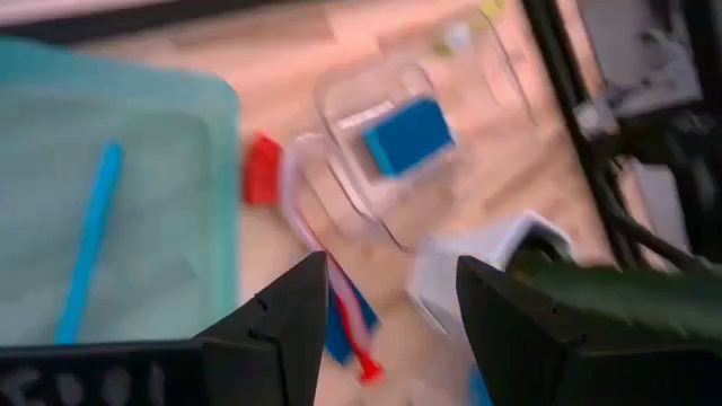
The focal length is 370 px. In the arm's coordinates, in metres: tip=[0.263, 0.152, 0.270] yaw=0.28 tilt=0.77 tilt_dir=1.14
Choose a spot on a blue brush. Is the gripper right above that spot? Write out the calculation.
Blue brush: pixel (87, 244)
Going straight down, the gripper lands at: (216, 277)
Gap right in the picture ≈ -0.100 m
Gap up in the picture ≈ 0.025 m
Picture right, in the arm's axes = (cos(yaw), sin(yaw)) = (cos(0.28), sin(0.28)) = (0.961, 0.276)
Picture up, in the arm's axes = (-sin(yaw), cos(yaw)) = (-0.276, 0.961)
Move = gap right × picture right + gap up × picture up = -0.100 × (0.961, 0.276) + 0.025 × (-0.276, 0.961) = (-0.103, -0.004) m
Goal = tip + move = (0.263, 0.152) + (-0.103, -0.004) = (0.160, 0.148) m
Length of the move = √((-0.103)² + (-0.004)²) = 0.103 m
Lined up (within 0.02 m)? 0.103 ≥ 0.02, so no
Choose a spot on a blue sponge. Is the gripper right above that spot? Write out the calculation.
Blue sponge: pixel (407, 134)
Going straight down, the gripper lands at: (216, 277)
Gap right in the picture ≈ 0.216 m
Gap up in the picture ≈ 0.181 m
Picture right, in the arm's axes = (cos(yaw), sin(yaw)) = (cos(0.28), sin(0.28)) = (0.961, 0.276)
Picture up, in the arm's axes = (-sin(yaw), cos(yaw)) = (-0.276, 0.961)
Move = gap right × picture right + gap up × picture up = 0.216 × (0.961, 0.276) + 0.181 × (-0.276, 0.961) = (0.158, 0.234) m
Goal = tip + move = (0.263, 0.152) + (0.158, 0.234) = (0.421, 0.386) m
Length of the move = √(0.158² + 0.234²) = 0.282 m
Lined up (within 0.02 m)? 0.282 ≥ 0.02, so no
